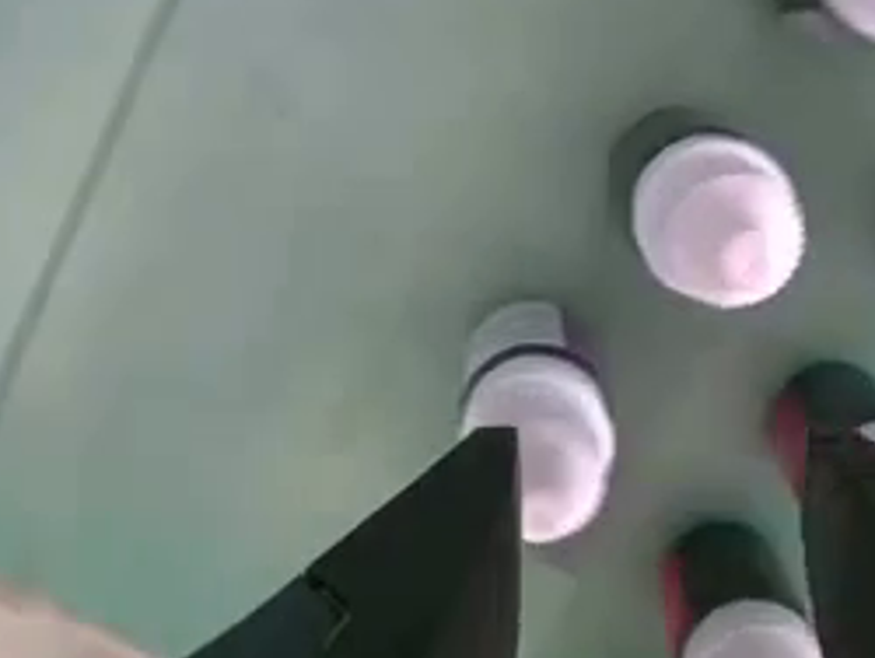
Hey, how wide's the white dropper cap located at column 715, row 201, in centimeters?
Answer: It's about 1.9 centimeters across.
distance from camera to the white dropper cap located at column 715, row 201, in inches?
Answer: Estimated at 4.6 inches.
